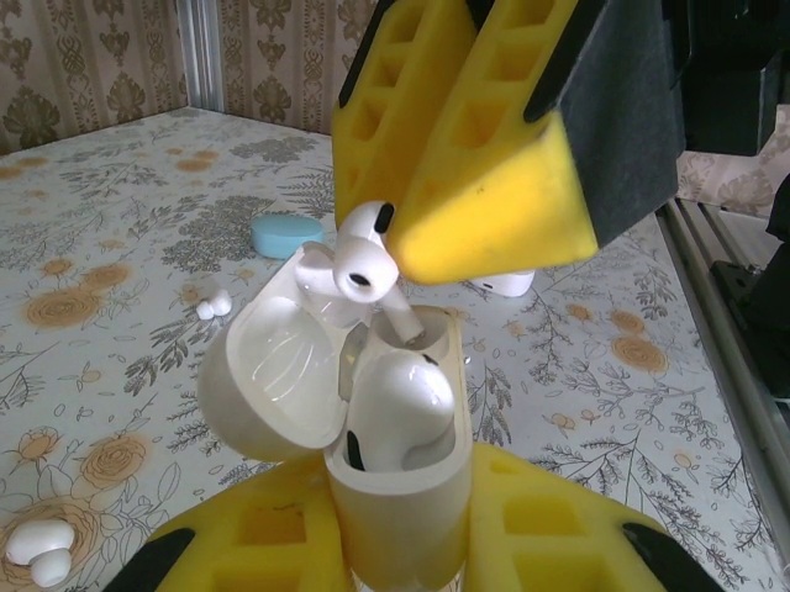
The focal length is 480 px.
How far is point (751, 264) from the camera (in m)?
0.466
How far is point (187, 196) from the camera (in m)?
0.480
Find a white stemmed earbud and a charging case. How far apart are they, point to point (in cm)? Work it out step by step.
White stemmed earbud: pixel (401, 407), depth ≈ 6.6 cm
Charging case: pixel (280, 366), depth ≈ 6.9 cm
Offset across the image ≈ 1.8 cm
Depth offset = 6.9 - 6.6 = 0.3 cm
Total distance = sqrt(offset across the image^2 + depth offset^2) = sqrt(1.8^2 + 0.3^2) = 1.8 cm
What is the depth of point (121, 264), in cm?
36.7
